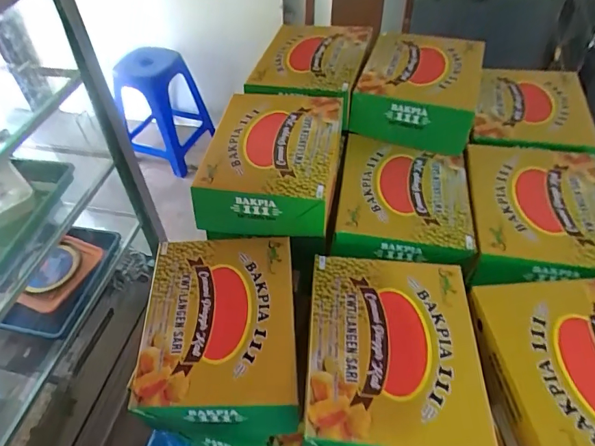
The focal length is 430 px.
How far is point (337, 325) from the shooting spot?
13.49 inches

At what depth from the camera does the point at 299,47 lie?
524mm

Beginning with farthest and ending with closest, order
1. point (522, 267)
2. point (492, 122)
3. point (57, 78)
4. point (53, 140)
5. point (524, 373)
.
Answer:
point (53, 140) → point (57, 78) → point (492, 122) → point (522, 267) → point (524, 373)

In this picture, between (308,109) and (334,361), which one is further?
(308,109)

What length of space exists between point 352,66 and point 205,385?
39.0cm

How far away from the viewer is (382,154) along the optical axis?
480 millimetres

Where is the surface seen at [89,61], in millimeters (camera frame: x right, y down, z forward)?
(-433, -335, 856)

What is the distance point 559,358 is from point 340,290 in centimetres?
16.0

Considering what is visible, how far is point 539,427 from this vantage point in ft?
0.979

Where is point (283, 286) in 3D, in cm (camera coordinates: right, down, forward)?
(-1.3, 5.5, 37.3)

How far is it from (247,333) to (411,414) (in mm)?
134

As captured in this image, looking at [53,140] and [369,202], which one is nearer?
[369,202]

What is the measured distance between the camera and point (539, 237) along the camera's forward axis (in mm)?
397

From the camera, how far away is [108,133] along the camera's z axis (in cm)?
95.1

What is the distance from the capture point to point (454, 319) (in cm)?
35.2

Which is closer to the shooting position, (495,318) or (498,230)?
(495,318)

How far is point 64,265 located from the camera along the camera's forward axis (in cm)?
102.6

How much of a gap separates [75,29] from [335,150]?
27.71 inches

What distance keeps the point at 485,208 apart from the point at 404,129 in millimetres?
119

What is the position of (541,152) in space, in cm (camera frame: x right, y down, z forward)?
(25.3, -7.4, 47.1)

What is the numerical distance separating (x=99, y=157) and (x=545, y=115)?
905mm

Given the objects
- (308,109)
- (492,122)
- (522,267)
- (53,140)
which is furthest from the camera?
(53,140)

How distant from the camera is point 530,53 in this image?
1436 mm
